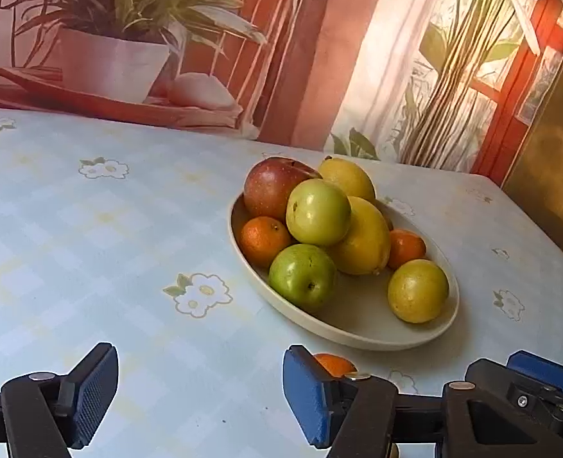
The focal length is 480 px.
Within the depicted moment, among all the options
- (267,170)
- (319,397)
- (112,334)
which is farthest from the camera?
(267,170)

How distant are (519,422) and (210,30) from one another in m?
0.54

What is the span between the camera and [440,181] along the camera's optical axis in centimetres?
61.4

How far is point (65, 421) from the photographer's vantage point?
0.08m

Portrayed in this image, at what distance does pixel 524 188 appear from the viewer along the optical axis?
2.654 ft

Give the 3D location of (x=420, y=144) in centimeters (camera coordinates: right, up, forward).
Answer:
(22.0, 13.0, 72.5)

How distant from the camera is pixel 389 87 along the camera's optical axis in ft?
2.14

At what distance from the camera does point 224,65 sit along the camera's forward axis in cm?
56.3

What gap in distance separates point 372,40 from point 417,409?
0.59m

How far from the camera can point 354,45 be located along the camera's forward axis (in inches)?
23.63

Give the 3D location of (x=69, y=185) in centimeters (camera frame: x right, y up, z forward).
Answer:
(-16.7, 3.5, 35.4)

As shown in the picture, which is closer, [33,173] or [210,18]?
[33,173]

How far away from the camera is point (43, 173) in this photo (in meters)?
0.35

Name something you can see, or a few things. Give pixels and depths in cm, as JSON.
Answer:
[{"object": "red apple", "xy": [275, 187], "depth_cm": 34.2}]

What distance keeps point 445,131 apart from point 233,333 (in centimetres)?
56.6

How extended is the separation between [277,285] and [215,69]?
35.8cm

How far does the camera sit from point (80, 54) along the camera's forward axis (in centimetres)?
50.5

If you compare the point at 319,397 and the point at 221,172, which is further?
the point at 221,172
